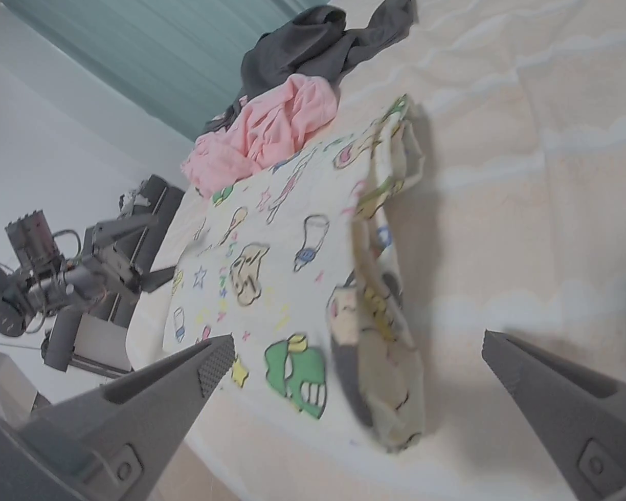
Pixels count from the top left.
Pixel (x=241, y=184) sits 28.9 cm from the camera.
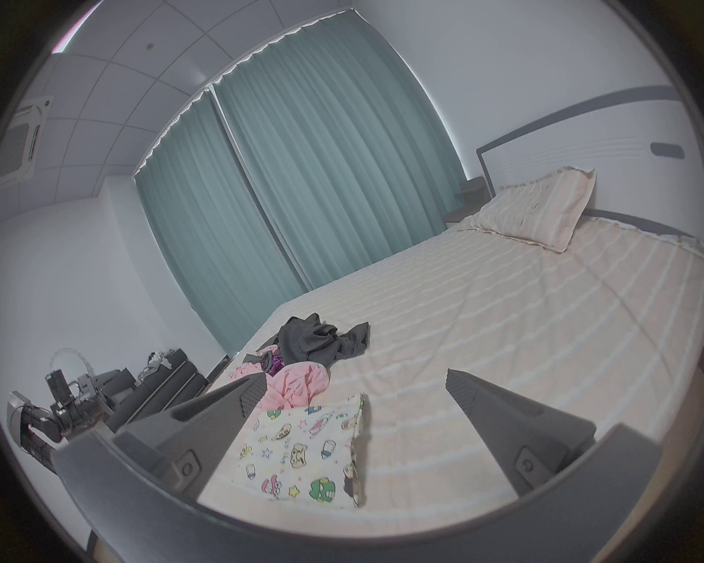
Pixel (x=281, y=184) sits 148.4 cm from the camera.
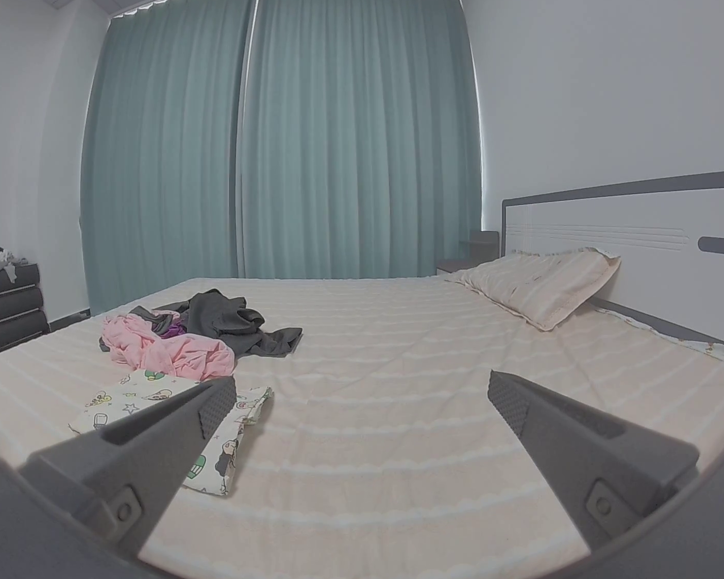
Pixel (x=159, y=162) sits 152.6 cm from the camera.
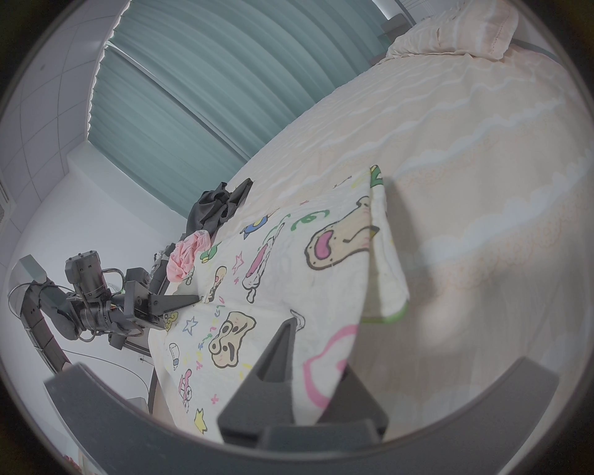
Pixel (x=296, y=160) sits 31.0 cm from the camera.
